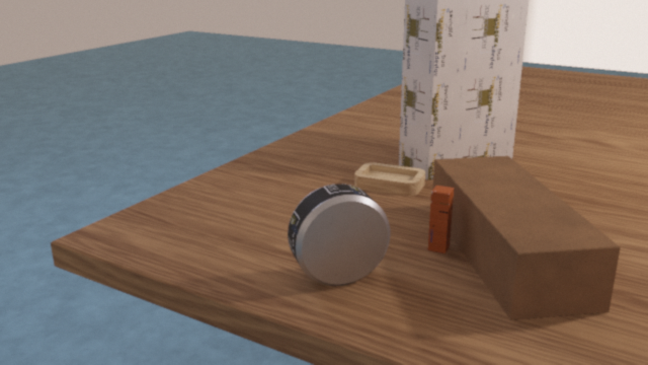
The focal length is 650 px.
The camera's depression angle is 21 degrees.
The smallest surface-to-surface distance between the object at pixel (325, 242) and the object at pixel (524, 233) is 0.080 metres.
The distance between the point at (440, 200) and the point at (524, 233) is 0.098 metres.
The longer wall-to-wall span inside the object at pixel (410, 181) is 0.063 metres.
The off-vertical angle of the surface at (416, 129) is 0 degrees.
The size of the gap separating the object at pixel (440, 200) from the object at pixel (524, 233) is 0.008 metres.
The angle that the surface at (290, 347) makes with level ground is 90 degrees.
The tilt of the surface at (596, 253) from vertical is 2 degrees.
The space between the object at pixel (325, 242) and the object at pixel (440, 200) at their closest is 0.057 metres.
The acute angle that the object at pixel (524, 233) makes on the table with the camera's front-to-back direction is 7 degrees.
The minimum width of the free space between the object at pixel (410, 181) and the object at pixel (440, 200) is 0.124 metres.
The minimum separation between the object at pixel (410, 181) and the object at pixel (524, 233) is 0.045 metres.
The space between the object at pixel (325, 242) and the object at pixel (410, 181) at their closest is 0.173 metres.
